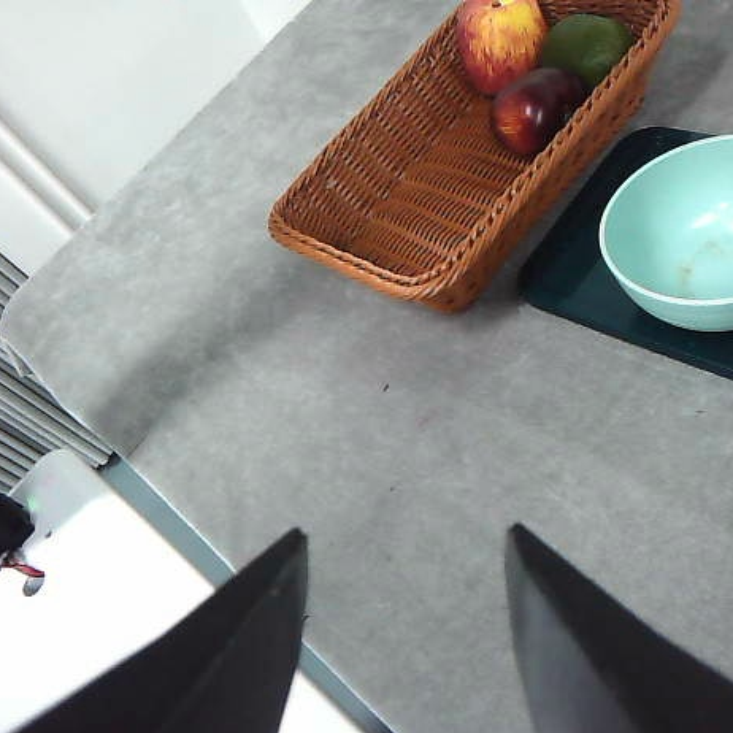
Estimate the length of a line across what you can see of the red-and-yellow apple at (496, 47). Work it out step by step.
Actual span ≈ 6.1 cm
Edge pixels: (459, 47), (540, 47)
Apparent span = 540 − 459 = 81 px
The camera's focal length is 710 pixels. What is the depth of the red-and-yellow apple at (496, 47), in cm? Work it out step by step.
Distance from the camera = focal length × actual span / apparent span = 710 × 6.1 / 81 = 53.5 cm
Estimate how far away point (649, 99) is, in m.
0.532
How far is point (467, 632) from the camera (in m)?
0.370
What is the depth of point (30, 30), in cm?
121.8
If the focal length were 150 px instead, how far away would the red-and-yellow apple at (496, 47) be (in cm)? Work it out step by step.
Distance from the camera = focal length × actual span / apparent span = 150 × 6.1 / 81 = 11.3 cm
